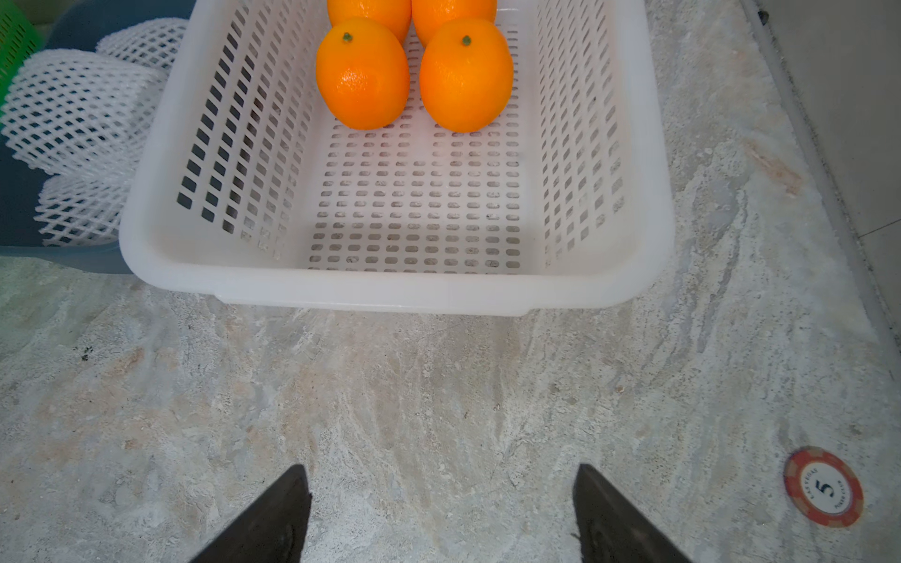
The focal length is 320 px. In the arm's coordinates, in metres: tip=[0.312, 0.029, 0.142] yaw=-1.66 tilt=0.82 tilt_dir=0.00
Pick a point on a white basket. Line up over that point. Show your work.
White basket: pixel (279, 208)
Spot straight below the gripper: (454, 448)
Offset right in the image ≈ -0.135 m
Offset up in the image ≈ 0.162 m
Image right, in the arm's axes = (cos(yaw), sin(yaw)) = (cos(-1.66), sin(-1.66)) = (-0.089, -0.996)
Image up, in the arm's axes = (-sin(yaw), cos(yaw)) = (0.996, -0.089)
Move = offset right · image right + offset up · image up = -0.135 · (-0.089, -0.996) + 0.162 · (0.996, -0.089) = (0.173, 0.120) m
New position = tip + move = (0.312, 0.029) + (0.173, 0.120) = (0.485, 0.149) m
Length of the move = √(0.173² + 0.120²) = 0.211 m
Already lined up (within 0.02 m)? 0.211 ≥ 0.02, so no
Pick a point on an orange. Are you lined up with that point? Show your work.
Orange: pixel (361, 57)
Spot straight below the gripper: (454, 448)
Offset right in the image ≈ -0.066 m
Offset up in the image ≈ 0.256 m
Image right, in the arm's axes = (cos(yaw), sin(yaw)) = (cos(-1.66), sin(-1.66)) = (-0.089, -0.996)
Image up, in the arm's axes = (-sin(yaw), cos(yaw)) = (0.996, -0.089)
Move = offset right · image right + offset up · image up = -0.066 · (-0.089, -0.996) + 0.256 · (0.996, -0.089) = (0.261, 0.043) m
New position = tip + move = (0.312, 0.029) + (0.261, 0.043) = (0.573, 0.072) m
Length of the move = √(0.261² + 0.043²) = 0.265 m
Lined up (within 0.02 m)? 0.265 ≥ 0.02, so no
